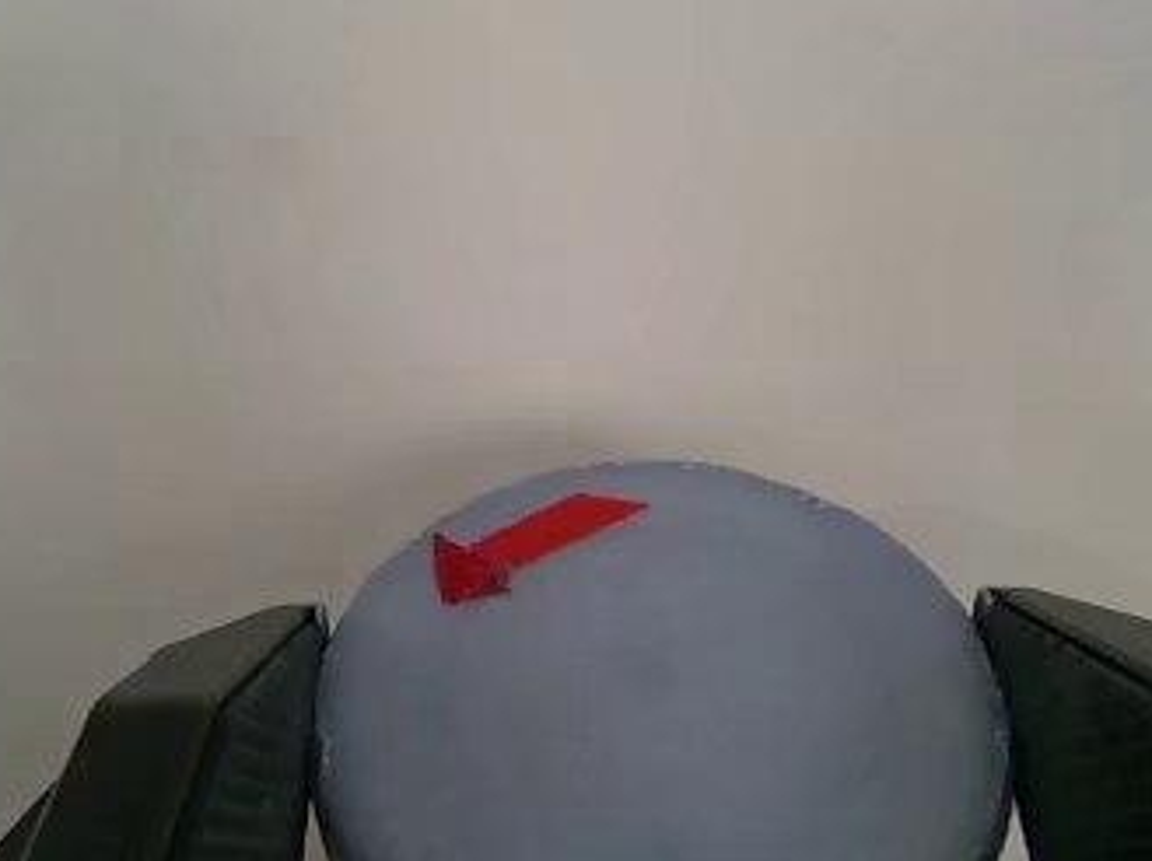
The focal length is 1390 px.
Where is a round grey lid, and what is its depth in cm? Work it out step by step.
Pixel: (667, 768)
Edge pixels: (320, 777), (1006, 777)
Apparent size = 1006 − 320 = 686 px
Real size ≈ 4.5 cm
Depth = focal length × real size ÷ apparent size = 1390 × 4.5 ÷ 686 = 9.1 cm
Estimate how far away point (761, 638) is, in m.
0.093
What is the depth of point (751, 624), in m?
0.093
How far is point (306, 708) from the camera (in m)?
0.093
